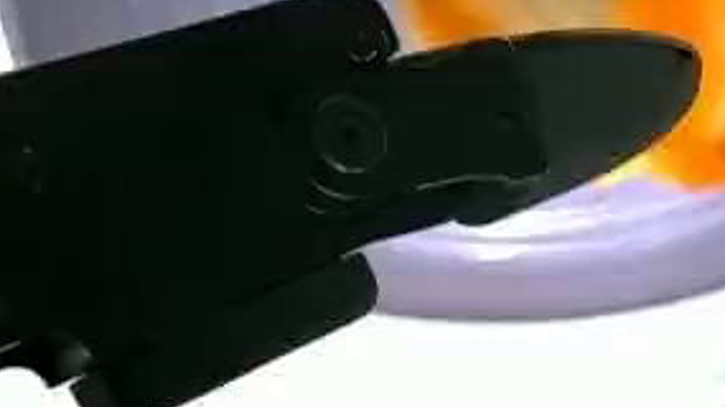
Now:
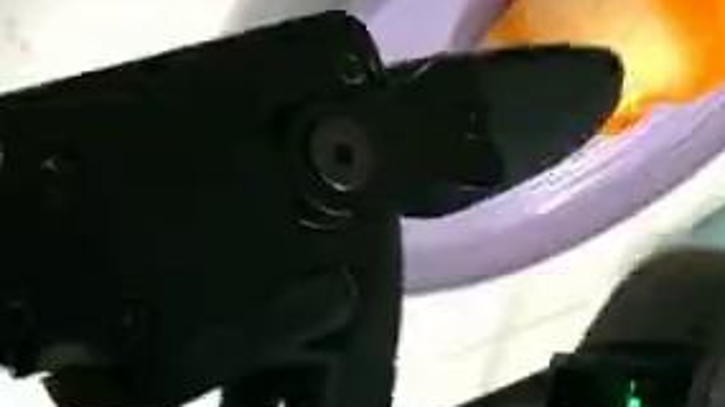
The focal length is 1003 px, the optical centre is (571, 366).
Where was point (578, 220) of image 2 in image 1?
[600, 286]
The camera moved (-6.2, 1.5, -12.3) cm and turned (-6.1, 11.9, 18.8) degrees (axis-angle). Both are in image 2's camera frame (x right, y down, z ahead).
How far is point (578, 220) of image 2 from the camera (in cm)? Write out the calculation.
In image 1: (600, 286)
Lens distortion: small
With the camera's turn undone = (600, 286) rotated by (6.1, -11.9, -18.8) degrees = (346, 206)
Disparity in x = 346 - 578 = -232 px
Pixels from centre = 346 - 571 = -225 px
Depth = (focal length * move right - pixels from centre * move ahead) / disparity = (1003 * (-6.2) - (-225) * (-12.3)) / (-232) = (-6218.6 - 2767.5) / (-232) = -8986.1 / (-232) = 38.7 cm
